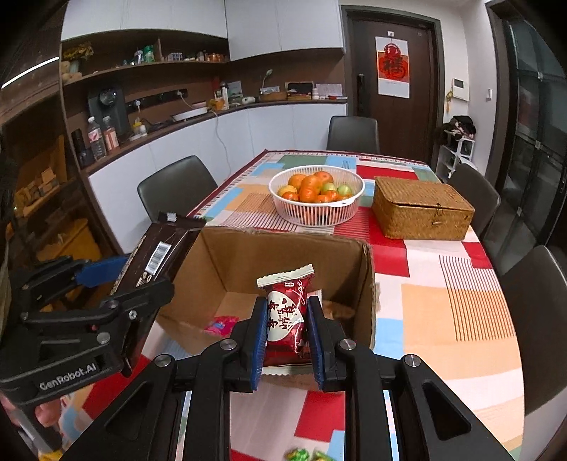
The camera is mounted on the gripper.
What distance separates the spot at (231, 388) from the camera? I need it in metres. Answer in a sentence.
The distance between the lens and the spot at (231, 388) is 0.064 metres.
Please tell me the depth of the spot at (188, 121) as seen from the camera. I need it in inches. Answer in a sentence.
The camera is separated from the spot at (188, 121) by 45.3 inches.
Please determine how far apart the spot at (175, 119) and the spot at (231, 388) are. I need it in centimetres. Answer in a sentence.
The spot at (175, 119) and the spot at (231, 388) sit about 157.0 centimetres from each other.
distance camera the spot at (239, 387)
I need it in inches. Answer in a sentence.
The range from the camera to the spot at (239, 387) is 2.5 inches.
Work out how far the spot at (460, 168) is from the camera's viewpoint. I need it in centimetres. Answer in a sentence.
The camera sees the spot at (460, 168) at a depth of 64.7 centimetres.
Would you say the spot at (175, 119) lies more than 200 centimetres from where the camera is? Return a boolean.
False
